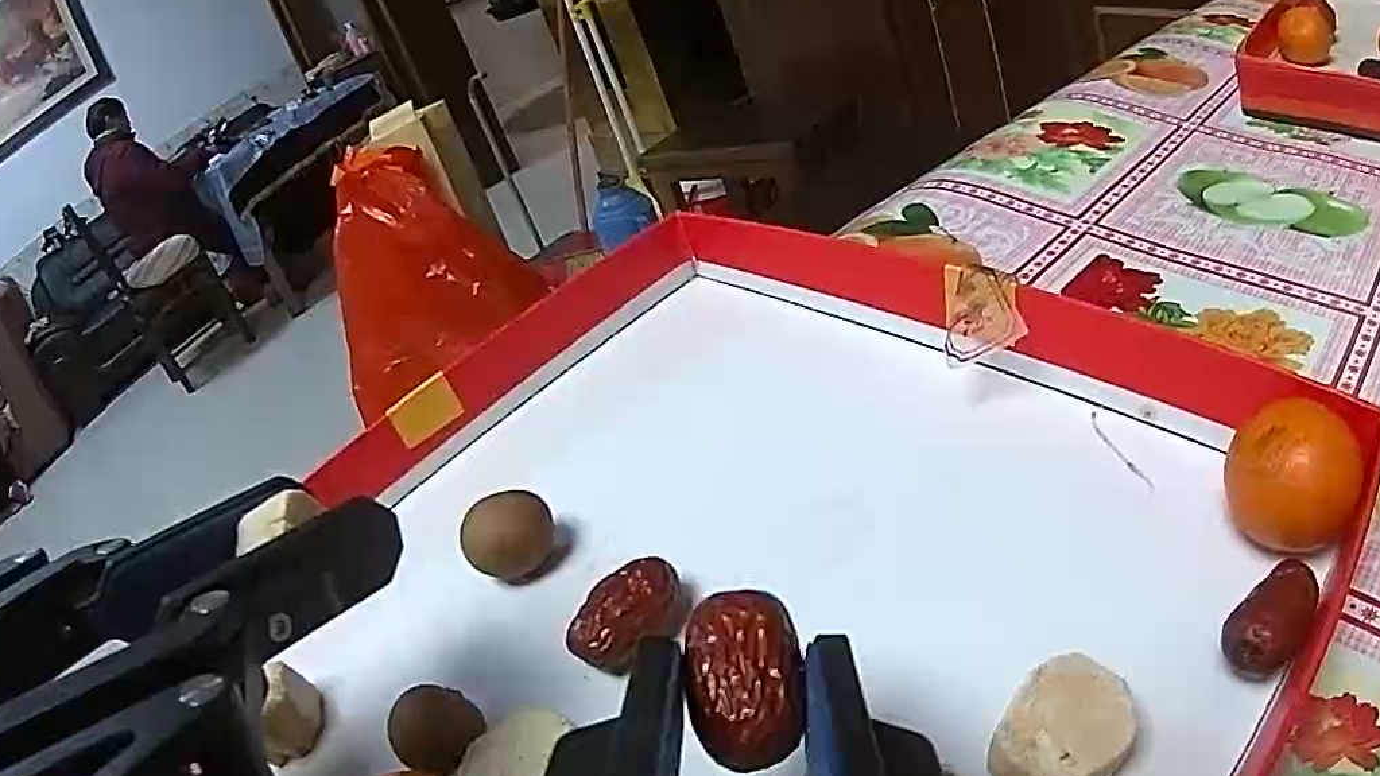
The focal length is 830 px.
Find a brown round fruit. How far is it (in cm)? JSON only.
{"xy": [507, 528], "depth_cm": 21.4}
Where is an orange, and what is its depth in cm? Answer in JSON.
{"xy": [1295, 470], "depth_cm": 14.5}
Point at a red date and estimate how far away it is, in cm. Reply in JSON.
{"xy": [743, 679], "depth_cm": 11.3}
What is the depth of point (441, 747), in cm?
16.6
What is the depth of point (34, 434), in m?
2.94
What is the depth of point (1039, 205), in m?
0.31
